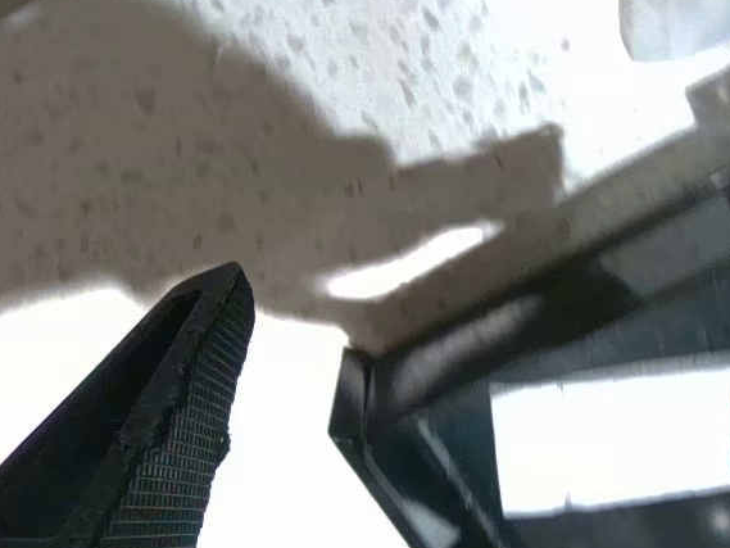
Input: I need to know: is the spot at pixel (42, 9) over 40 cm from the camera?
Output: No.
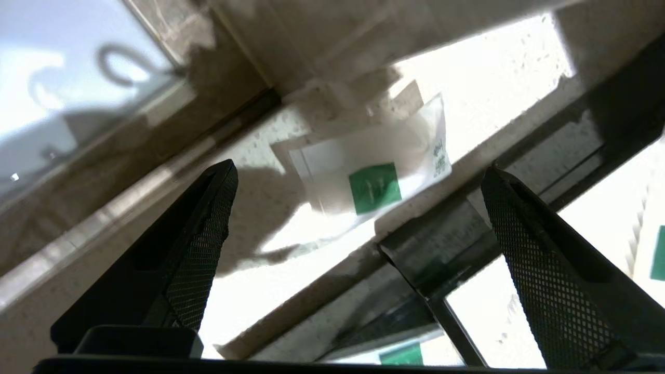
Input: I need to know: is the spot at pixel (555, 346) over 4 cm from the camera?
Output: Yes.
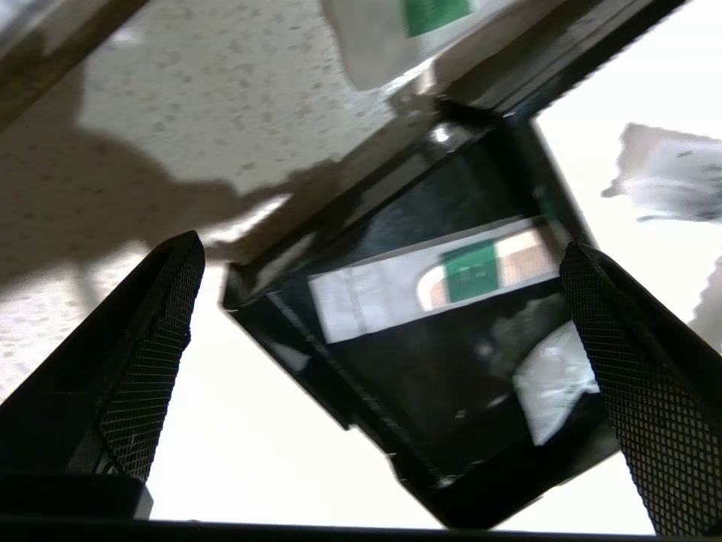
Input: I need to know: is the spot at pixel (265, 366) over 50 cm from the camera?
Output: No.
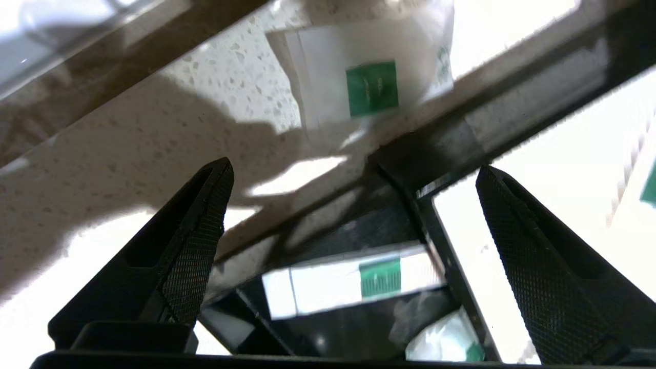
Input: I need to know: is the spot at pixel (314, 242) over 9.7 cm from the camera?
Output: Yes.
